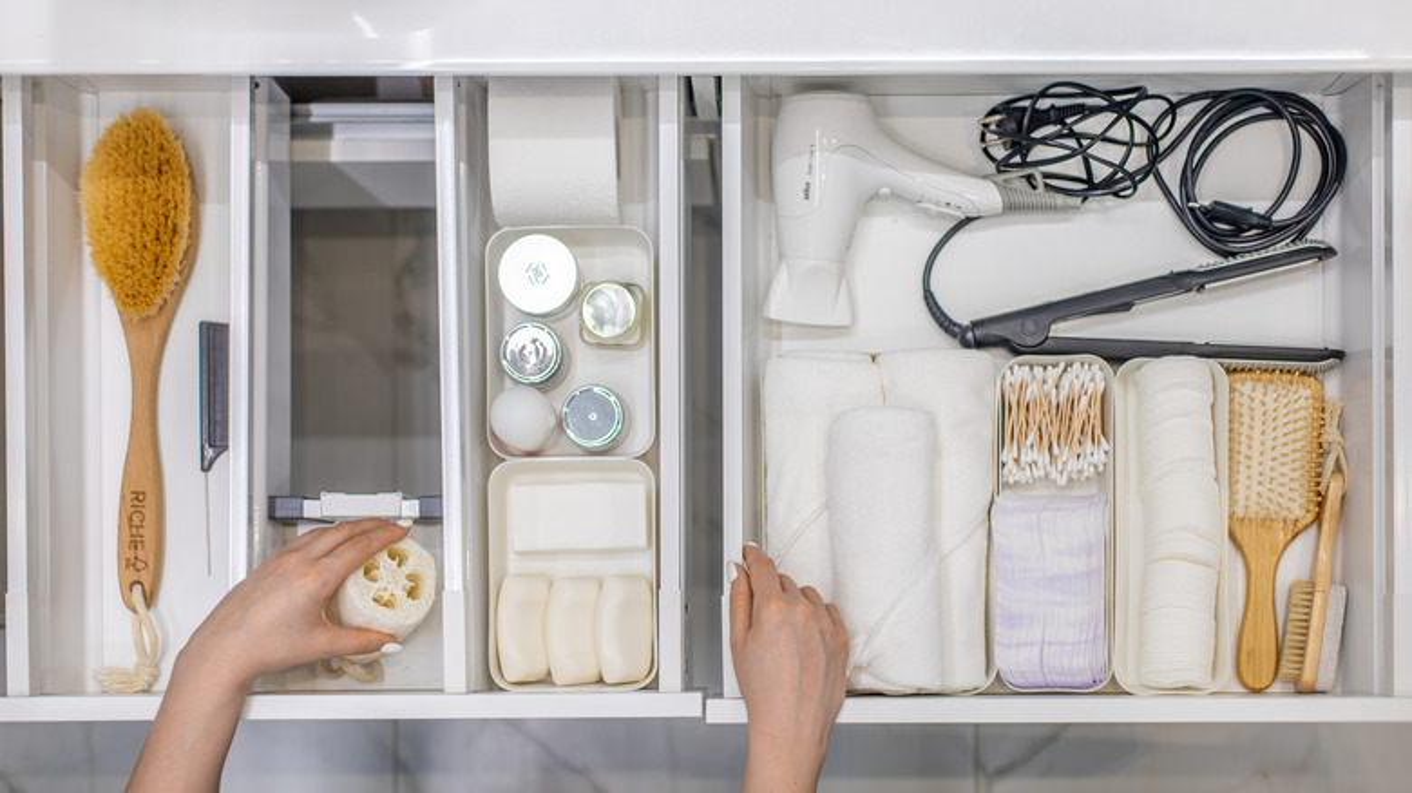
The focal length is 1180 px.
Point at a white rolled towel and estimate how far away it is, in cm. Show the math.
Pixel: (954, 487)
Edge pixels: (944, 350), (973, 687)
Span in pixels = √((973 − 944)² + (687 − 350)²) = 338 px
Actual span ≈ 23.3 cm
Distance from the camera = focal length × actual span ÷ span in pixels = 1180 × 23.3 ÷ 338 = 81.3 cm
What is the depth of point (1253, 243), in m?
0.857
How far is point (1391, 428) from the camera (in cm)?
79.9
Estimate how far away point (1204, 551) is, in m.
0.792
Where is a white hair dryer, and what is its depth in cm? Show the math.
Pixel: (844, 183)
Edge pixels: (775, 227), (1072, 198)
Span in pixels = √((1072 − 775)² + (227 − 198)²) = 298 px
Actual span ≈ 21.1 cm
Distance from the camera = focal length × actual span ÷ span in pixels = 1180 × 21.1 ÷ 298 = 83.6 cm
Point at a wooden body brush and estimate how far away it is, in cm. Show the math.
Pixel: (145, 306)
Edge pixels: (140, 111), (140, 687)
Span in pixels = 687 − 111 = 576 px
Actual span ≈ 40.7 cm
Distance from the camera = focal length × actual span ÷ span in pixels = 1180 × 40.7 ÷ 576 = 83.4 cm
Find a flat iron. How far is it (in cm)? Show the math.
Pixel: (1128, 297)
Edge pixels: (936, 323), (1335, 254)
Span in pixels = √((1335 − 936)² + (323 − 254)²) = 405 px
Actual span ≈ 28.7 cm
Distance from the camera = focal length × actual span ÷ span in pixels = 1180 × 28.7 ÷ 405 = 83.6 cm
